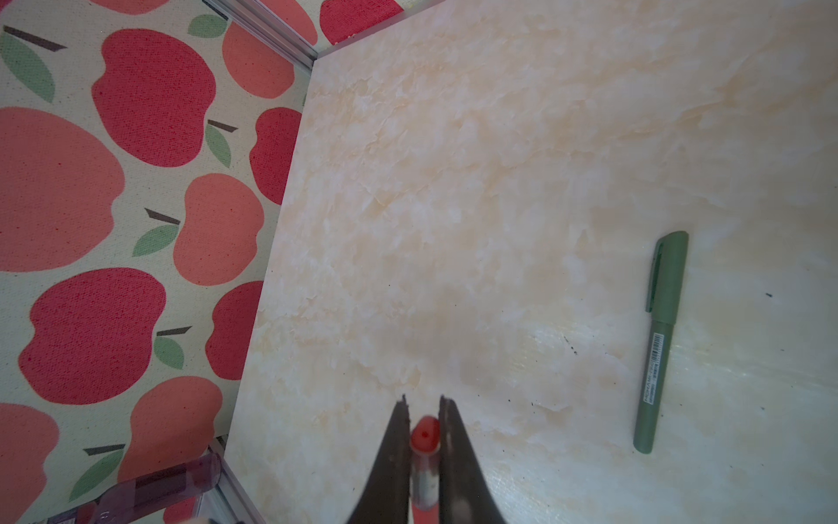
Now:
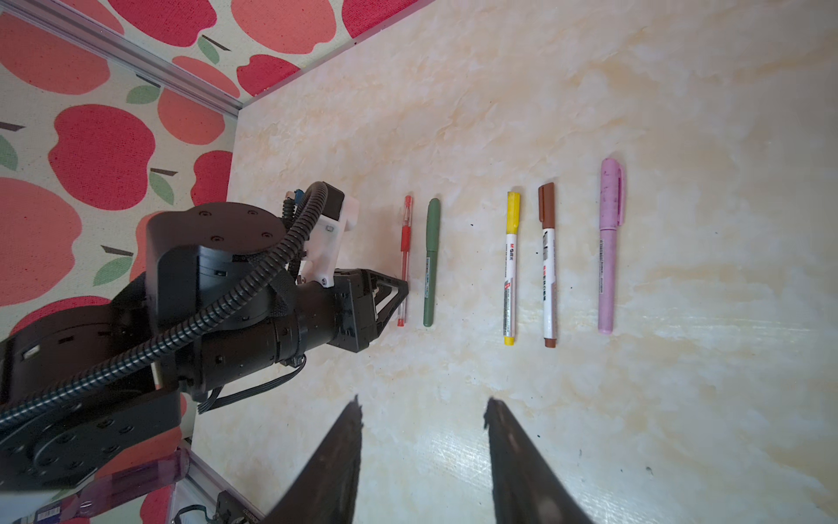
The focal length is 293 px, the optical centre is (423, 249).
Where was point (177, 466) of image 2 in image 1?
[207, 474]
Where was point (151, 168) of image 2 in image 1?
[208, 119]
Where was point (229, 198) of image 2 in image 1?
[294, 168]
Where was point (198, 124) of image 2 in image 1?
[265, 72]
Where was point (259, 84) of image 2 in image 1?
[344, 29]
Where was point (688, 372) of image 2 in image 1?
out of view
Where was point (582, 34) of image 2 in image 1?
out of view
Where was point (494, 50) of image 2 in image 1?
out of view
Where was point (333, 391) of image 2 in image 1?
hidden
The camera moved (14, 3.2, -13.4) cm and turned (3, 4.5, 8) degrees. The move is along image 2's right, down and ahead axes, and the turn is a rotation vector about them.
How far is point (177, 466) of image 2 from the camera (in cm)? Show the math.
Match in image 1: (207, 474)
Lens distortion: small, but non-square pixels can throw off triangulation
Estimated depth ~ 59.7 cm
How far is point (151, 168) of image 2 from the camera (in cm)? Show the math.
Match in image 1: (208, 119)
Lens distortion: small, but non-square pixels can throw off triangulation
Estimated depth ~ 61.2 cm
